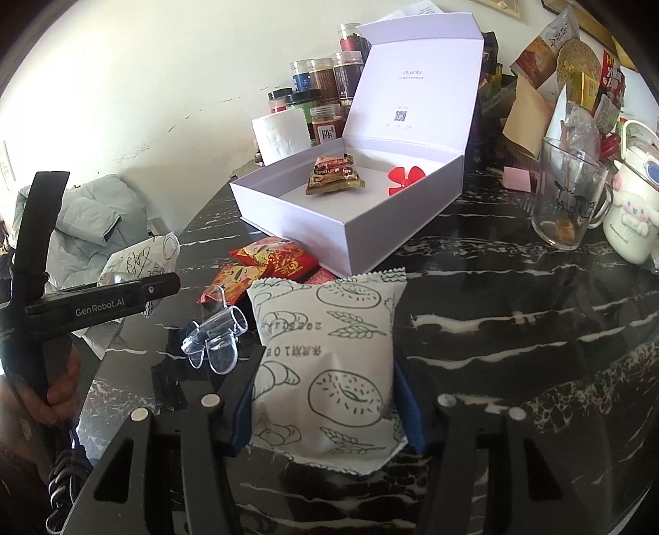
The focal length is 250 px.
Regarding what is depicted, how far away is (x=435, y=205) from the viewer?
258mm

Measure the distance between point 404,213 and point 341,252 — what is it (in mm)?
74

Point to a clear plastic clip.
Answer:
(214,341)

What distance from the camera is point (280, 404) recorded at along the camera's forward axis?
84mm

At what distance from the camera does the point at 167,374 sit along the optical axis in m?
0.177

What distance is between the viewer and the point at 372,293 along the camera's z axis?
0.110m

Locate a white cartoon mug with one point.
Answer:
[630,217]

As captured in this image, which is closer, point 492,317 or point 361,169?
point 492,317

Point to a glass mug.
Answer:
(570,197)

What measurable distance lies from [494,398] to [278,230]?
0.838ft

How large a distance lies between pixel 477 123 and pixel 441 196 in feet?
0.691

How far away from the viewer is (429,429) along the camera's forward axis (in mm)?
64

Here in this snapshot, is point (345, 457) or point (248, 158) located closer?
point (345, 457)

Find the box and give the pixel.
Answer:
(358, 214)

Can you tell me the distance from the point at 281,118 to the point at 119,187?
0.717 metres

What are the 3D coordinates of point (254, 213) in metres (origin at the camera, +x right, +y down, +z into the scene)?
(-0.089, -0.089, 0.297)

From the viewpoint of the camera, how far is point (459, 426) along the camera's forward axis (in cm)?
6.0

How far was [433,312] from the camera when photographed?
0.584 feet

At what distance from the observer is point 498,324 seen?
0.157m

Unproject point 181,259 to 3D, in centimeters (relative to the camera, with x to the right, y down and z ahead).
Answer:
(-20.0, -3.5, 30.7)

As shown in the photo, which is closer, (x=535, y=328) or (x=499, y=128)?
(x=535, y=328)
